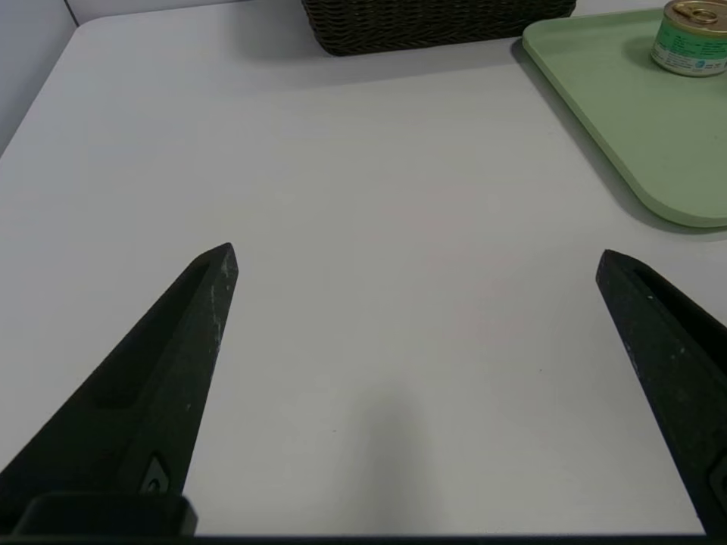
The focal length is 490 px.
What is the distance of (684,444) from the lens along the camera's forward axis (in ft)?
0.28

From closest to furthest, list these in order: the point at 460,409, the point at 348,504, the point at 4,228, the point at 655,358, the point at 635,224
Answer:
1. the point at 655,358
2. the point at 348,504
3. the point at 460,409
4. the point at 635,224
5. the point at 4,228

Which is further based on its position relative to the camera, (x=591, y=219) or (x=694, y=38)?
(x=694, y=38)

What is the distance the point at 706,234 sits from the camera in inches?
10.73

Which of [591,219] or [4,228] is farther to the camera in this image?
[4,228]

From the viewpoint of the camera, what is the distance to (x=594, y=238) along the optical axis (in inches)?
10.93

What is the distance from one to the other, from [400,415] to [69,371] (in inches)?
6.58

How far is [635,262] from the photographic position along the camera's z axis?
0.11 metres

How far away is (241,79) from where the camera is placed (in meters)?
0.43

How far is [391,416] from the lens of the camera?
0.22m

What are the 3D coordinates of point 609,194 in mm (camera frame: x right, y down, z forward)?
(155, -49, 300)

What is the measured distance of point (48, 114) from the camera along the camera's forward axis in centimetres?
41.6

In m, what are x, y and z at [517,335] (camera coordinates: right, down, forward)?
(0.077, 0.031, 0.239)

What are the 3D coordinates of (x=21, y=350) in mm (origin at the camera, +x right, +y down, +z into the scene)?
(-178, 40, 257)

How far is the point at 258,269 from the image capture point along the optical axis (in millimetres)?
282

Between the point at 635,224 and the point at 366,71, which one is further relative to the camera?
the point at 366,71

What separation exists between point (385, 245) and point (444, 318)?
0.200 feet

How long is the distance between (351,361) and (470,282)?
78 mm

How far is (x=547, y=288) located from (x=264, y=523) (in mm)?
177

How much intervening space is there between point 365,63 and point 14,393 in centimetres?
35.6

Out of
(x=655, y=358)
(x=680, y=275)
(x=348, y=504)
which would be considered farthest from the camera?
(x=680, y=275)

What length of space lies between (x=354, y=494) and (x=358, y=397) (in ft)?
0.14

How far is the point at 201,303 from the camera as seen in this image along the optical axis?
0.10 meters
